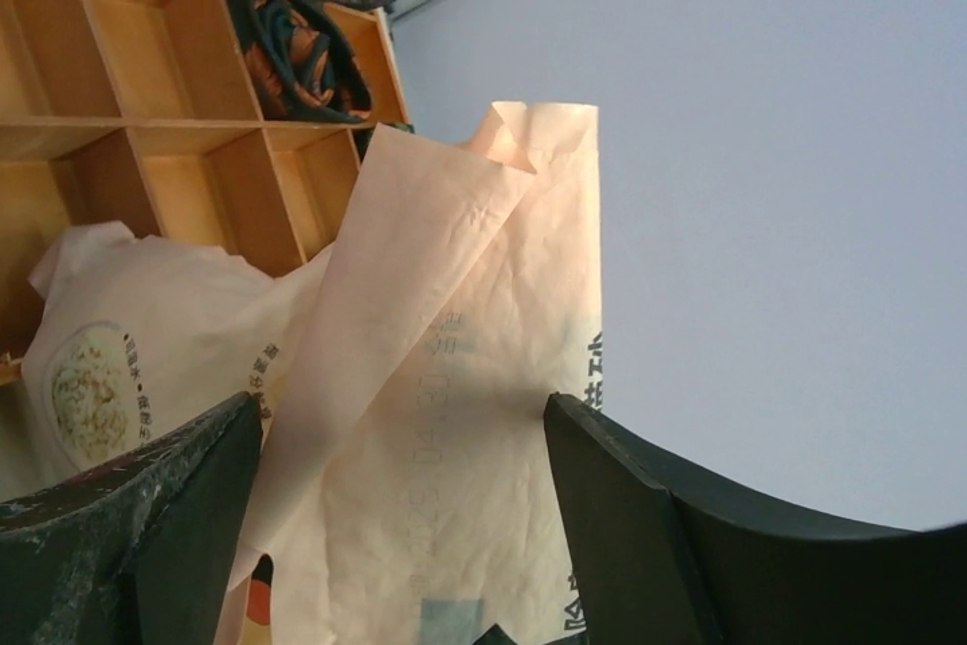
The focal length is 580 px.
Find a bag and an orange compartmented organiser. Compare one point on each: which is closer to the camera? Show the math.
Bag: pixel (402, 511), depth ≈ 15.0 cm
Orange compartmented organiser: pixel (121, 106), depth ≈ 24.6 cm
Compare the depths: 15.0 < 24.6
Answer: bag
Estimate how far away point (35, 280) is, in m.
0.22
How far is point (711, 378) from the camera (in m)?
0.56
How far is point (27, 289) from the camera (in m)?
0.24
